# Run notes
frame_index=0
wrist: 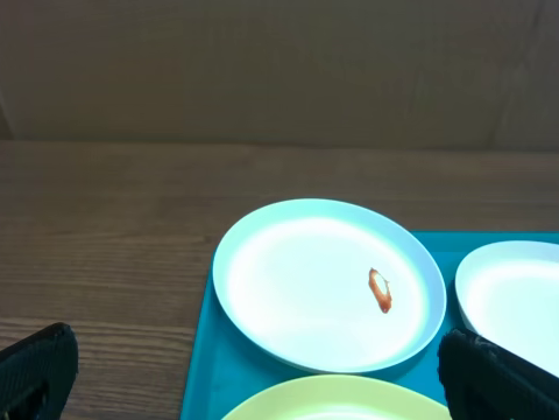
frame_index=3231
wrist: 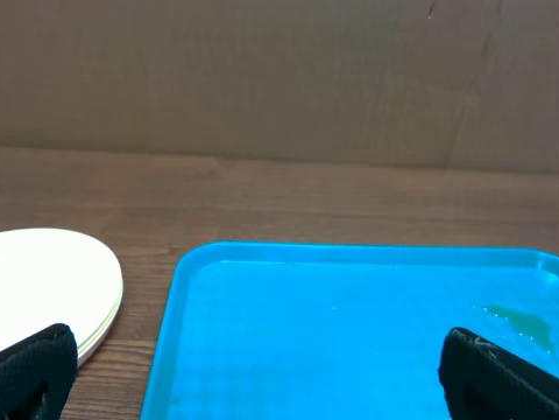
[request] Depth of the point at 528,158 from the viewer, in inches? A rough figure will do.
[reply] 25 inches
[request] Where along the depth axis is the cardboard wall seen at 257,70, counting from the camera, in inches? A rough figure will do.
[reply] 21 inches
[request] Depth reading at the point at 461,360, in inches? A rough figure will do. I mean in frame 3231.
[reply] 4 inches
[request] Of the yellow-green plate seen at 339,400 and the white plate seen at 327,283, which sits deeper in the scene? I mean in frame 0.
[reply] the white plate
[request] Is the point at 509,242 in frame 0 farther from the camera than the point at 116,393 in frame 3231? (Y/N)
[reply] Y
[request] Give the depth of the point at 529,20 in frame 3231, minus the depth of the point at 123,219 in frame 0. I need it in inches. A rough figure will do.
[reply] 5 inches
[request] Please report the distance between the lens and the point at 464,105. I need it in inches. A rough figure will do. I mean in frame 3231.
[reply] 23 inches
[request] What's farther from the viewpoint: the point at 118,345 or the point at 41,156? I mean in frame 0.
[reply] the point at 41,156
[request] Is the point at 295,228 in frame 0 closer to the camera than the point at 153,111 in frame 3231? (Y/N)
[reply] Y
